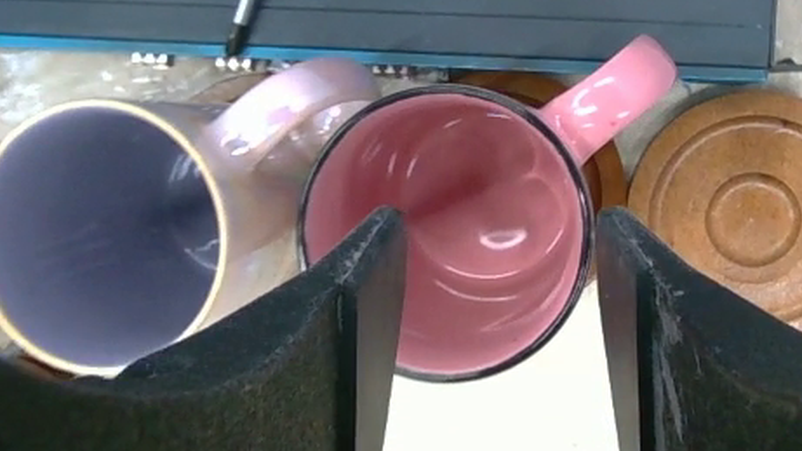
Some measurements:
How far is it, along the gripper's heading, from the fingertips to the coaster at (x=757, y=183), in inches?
The coaster at (x=757, y=183) is 4.3 inches ahead.
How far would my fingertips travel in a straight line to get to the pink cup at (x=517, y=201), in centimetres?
17.6 centimetres, roughly.
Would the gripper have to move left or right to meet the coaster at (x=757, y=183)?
Going by the photo, right.
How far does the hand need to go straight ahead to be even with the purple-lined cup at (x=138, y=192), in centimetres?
9.1 centimetres along the approach axis.
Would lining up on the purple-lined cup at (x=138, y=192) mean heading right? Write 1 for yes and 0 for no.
0
